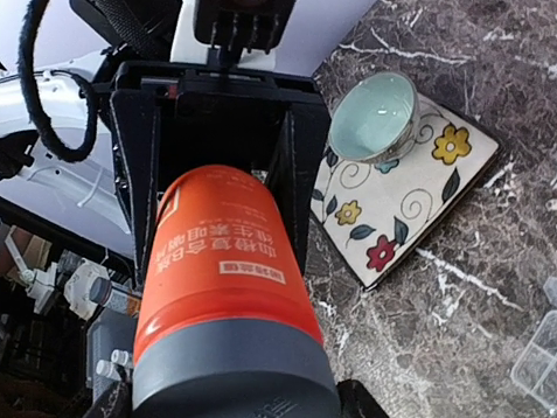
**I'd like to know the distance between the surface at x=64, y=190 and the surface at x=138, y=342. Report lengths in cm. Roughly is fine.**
43 cm.

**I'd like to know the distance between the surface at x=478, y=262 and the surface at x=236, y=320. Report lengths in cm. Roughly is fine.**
33 cm.

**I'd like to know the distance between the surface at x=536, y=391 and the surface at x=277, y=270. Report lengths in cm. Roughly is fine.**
29 cm.

